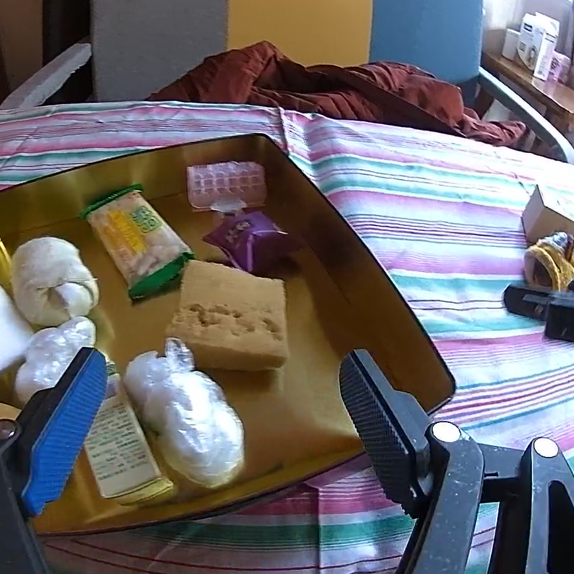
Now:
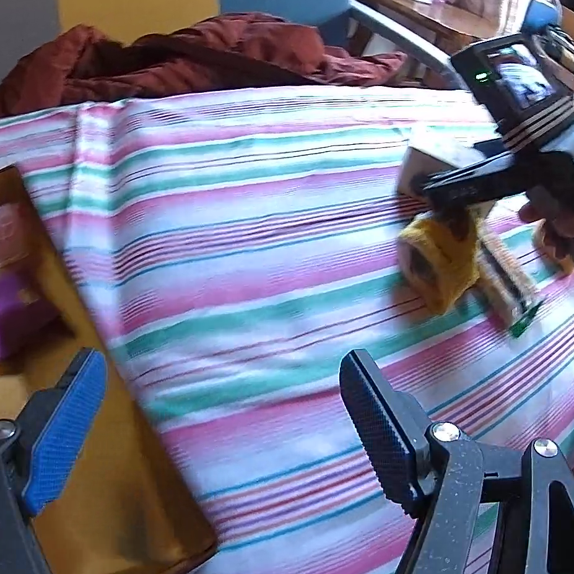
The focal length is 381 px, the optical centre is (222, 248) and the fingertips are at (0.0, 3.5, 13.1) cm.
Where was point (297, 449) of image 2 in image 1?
[464, 373]
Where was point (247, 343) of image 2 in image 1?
[430, 298]
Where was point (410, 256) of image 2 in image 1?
[533, 267]
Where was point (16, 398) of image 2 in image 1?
[280, 295]
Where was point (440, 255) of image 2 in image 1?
[555, 268]
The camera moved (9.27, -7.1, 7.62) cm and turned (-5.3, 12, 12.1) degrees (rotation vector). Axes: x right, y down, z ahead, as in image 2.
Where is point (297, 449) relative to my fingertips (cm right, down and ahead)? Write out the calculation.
Match in image 1: (464, 373)
Lens distortion: noticeable, but triangulation still works here
Without the rotation = (464, 373) rotated by (5.3, -12, -12.1) degrees = (375, 286)
Shift in y = 286 - 449 = -163 px
Pixels from centre = 286 - 248 = 38 px
Depth = (focal length · move down - pixels from centre · move ahead) / shift = (381 · (-7.1) - 38 · 7.62) / (-163) = (-2705.1 - 289.56) / (-163) = -2994.66 / (-163) = 18.4 cm
Right of the camera ≈ 4.1 cm
Down from the camera ≈ 11.0 cm
From the fingertips = (right, down, depth) - fingertips = (4.1, 11.0, 18.4) - (0.0, 3.5, 13.1) = (4.1, 7.5, 5.3) cm
Between the fingers? no
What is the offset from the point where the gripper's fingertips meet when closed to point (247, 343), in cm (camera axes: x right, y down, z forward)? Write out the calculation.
Match in image 1: (430, 298)
Lens distortion: noticeable, but triangulation still works here
Without the rotation = (430, 298) rotated by (5.3, -12, -12.1) degrees = (337, 227)
Shift in y = 227 - 343 = -116 px
Pixels from centre = 227 - 248 = -21 px
Depth = (focal length · move down - pixels from centre · move ahead) / shift = (381 · (-7.1) - (-21) · 7.62) / (-116) = (-2705.1 - (-160.02)) / (-116) = -2545.08 / (-116) = 21.9 cm
Right of the camera = (x - centre x) · depth / focal length = (247 - 222) · 21.9 / 381 = 1.4 cm
Down from the camera = (y - centre y) · depth / focal length = (343 - 248) · 21.9 / 381 = 5.5 cm
From the fingertips = (right, down, depth) - fingertips = (1.4, 5.5, 21.9) - (0.0, 3.5, 13.1) = (1.4, 2.0, 8.8) cm
Between the fingers? no
